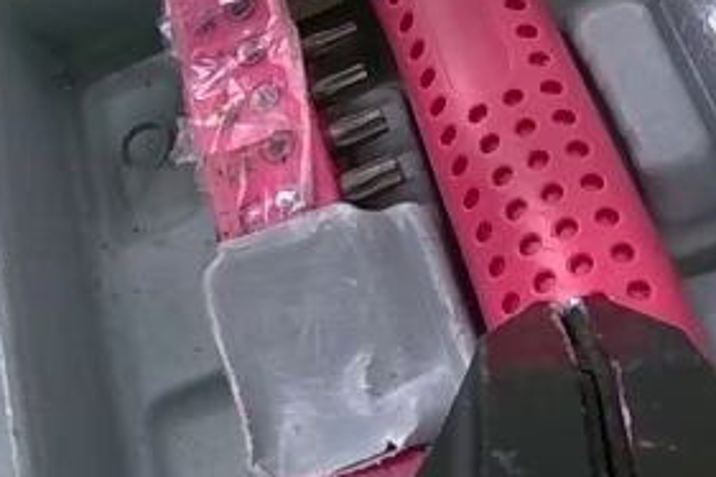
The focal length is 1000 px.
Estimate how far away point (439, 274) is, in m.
0.116
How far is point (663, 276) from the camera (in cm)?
11.0
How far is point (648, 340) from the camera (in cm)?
9.1
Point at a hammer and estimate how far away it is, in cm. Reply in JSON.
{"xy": [482, 72], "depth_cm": 12.1}
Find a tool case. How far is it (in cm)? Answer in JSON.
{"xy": [21, 406], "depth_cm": 11.6}
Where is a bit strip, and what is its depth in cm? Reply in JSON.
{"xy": [256, 72], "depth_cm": 12.9}
